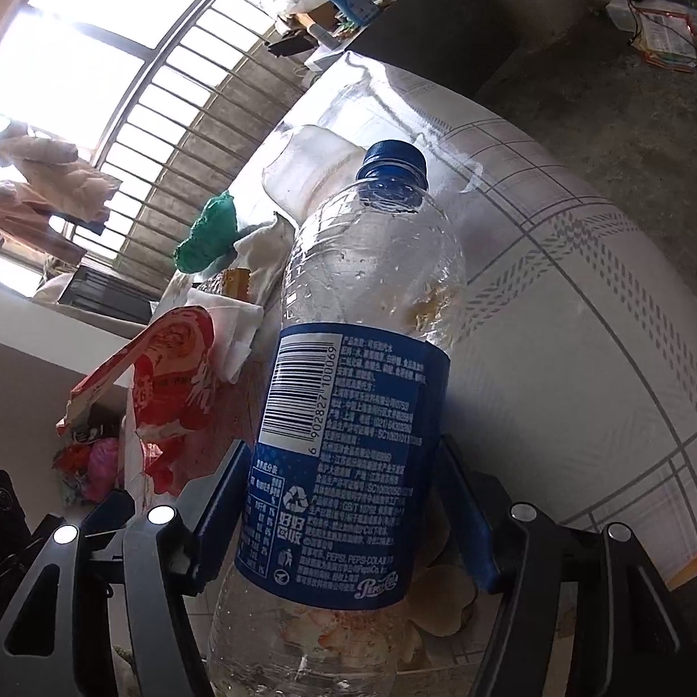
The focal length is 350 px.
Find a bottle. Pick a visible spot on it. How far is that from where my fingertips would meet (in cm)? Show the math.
Where the fingertips would meet: at (343, 456), depth ≈ 12.9 cm
Bottle: at (306, 638), depth ≈ 13.9 cm
Forward = object depth - fingertip depth = 13.9 - 12.9 = 1.0 cm
Right of the fingertips ≈ -1.8 cm
Down from the fingertips ≈ 10.7 cm
Straight-line distance = √(forward² + right² + down²) = √(1.0² + (-1.8)² + 10.7²) = 10.9 cm
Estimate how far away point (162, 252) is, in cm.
231.8
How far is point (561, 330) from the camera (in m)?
0.10
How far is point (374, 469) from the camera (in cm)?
8.1
